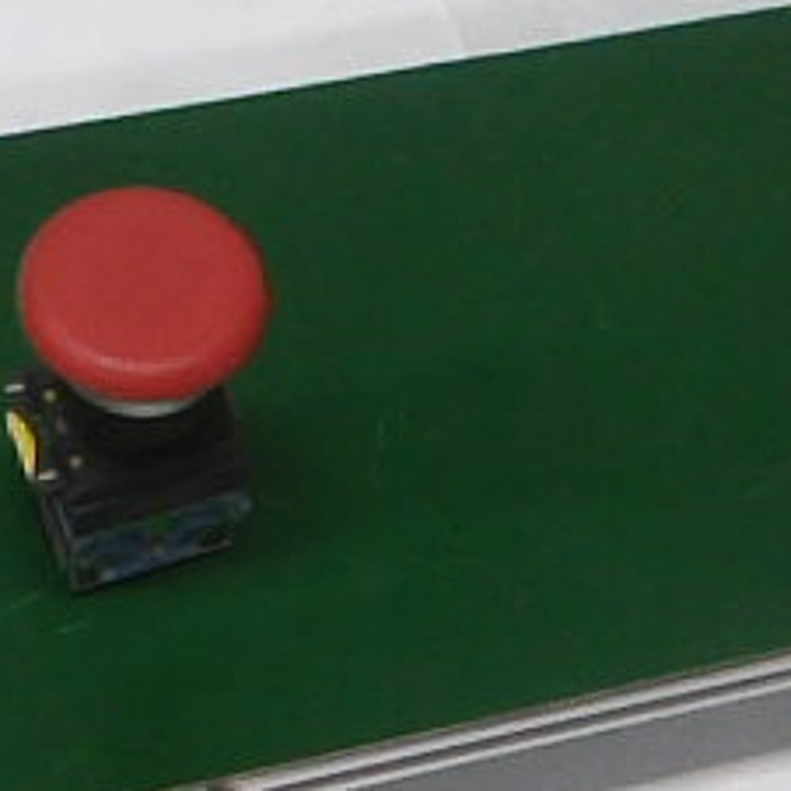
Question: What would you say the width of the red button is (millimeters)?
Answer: 37 millimetres

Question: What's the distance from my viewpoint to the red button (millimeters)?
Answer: 251 millimetres

